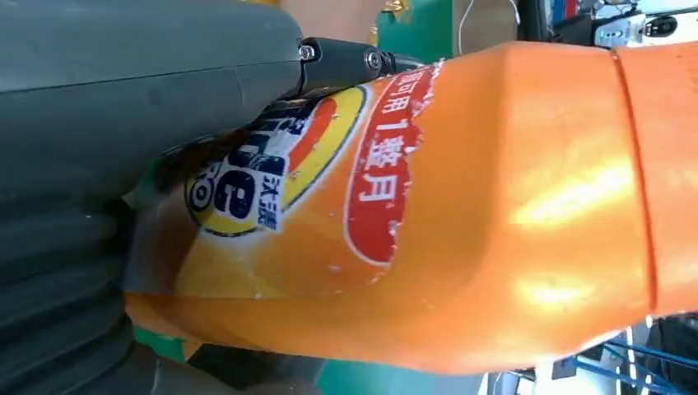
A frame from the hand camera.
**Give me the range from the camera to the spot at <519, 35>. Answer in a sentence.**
The spot at <519, 35> appears at a camera distance of 0.702 meters.

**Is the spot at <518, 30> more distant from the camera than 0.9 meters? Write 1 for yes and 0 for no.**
0

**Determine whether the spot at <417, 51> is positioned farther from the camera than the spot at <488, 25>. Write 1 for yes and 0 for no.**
0

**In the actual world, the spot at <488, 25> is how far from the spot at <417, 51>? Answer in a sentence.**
distance from the spot at <488, 25> to the spot at <417, 51> is roughly 0.212 meters

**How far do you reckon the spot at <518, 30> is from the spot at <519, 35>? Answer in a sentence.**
The segment joining the spot at <518, 30> and the spot at <519, 35> has a length of 0.010 meters.

